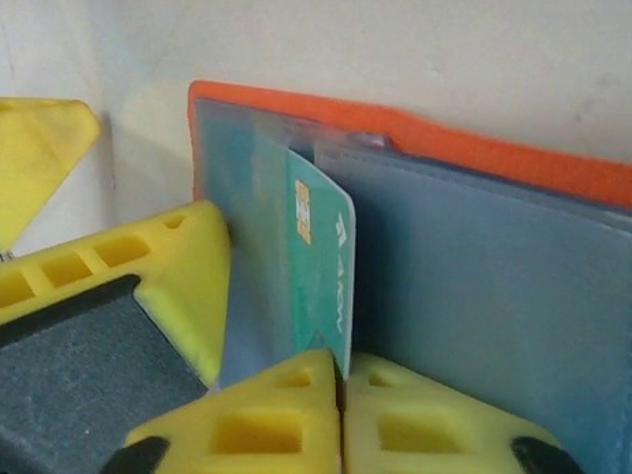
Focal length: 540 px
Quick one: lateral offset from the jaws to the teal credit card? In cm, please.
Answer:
Looks like 0.3 centimeters left.
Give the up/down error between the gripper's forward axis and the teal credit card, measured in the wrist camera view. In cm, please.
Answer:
Around 2.3 centimeters up, I think.
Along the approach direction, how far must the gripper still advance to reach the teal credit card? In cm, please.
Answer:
The teal credit card: 1.4 centimeters.
